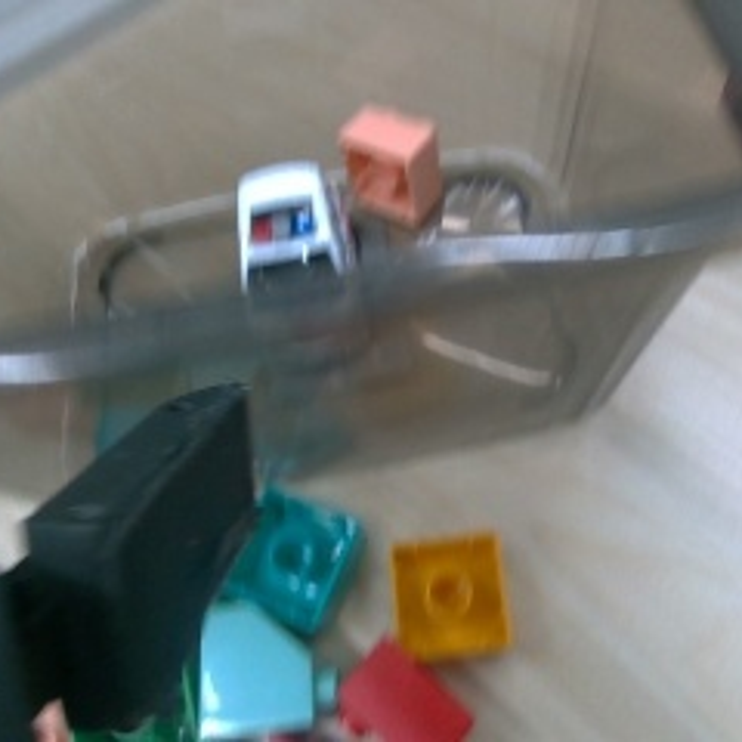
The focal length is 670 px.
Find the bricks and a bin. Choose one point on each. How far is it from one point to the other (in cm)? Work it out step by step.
Bricks: at (449, 598), depth ≈ 19.1 cm
Bin: at (675, 233), depth ≈ 10.8 cm
Gap in the image plane ≈ 9.5 cm
Depth gap = 19.1 - 10.8 = 8.3 cm
Straight-line distance = √(gap in the image plane² + depth gap²) = √(9.5² + 8.3²) = 12.6 cm
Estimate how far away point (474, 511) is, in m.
0.220
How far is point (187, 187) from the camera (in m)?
0.284
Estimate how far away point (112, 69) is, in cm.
31.8
